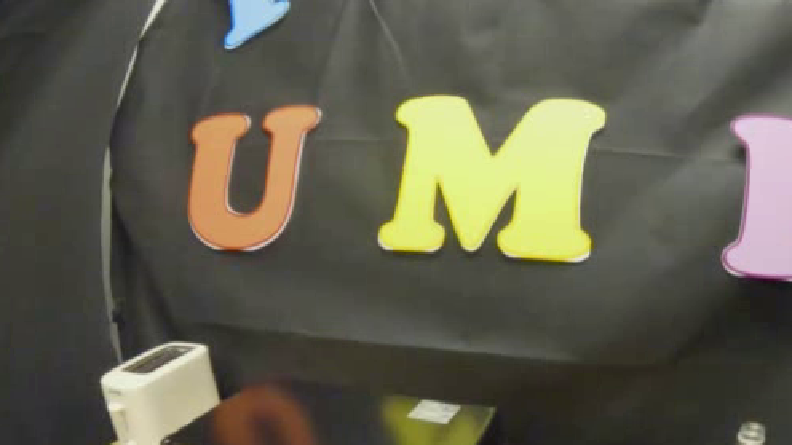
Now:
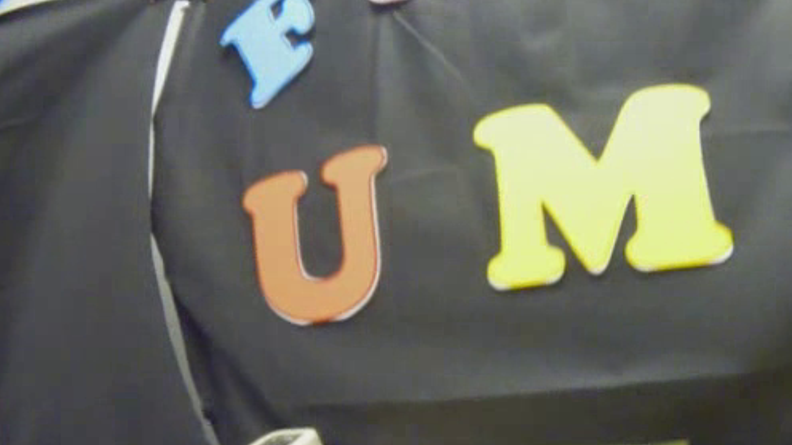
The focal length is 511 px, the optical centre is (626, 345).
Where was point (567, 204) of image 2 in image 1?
[458, 188]
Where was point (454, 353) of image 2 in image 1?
[334, 301]
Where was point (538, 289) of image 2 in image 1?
[417, 256]
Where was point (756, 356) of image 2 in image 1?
[584, 349]
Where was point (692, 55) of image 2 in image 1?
[604, 74]
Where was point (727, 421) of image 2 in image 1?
[562, 403]
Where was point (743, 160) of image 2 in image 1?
[620, 177]
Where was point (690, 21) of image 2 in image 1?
[614, 42]
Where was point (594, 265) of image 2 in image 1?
[469, 244]
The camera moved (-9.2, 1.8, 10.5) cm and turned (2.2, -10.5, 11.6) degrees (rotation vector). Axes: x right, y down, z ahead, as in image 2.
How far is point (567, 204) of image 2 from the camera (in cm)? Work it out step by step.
Match in image 1: (458, 188)
Lens distortion: too large to triangulate
Depth ≈ 67.3 cm
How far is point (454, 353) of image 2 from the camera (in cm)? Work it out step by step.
Match in image 1: (334, 301)
Lens distortion: too large to triangulate
Depth ≈ 70.5 cm
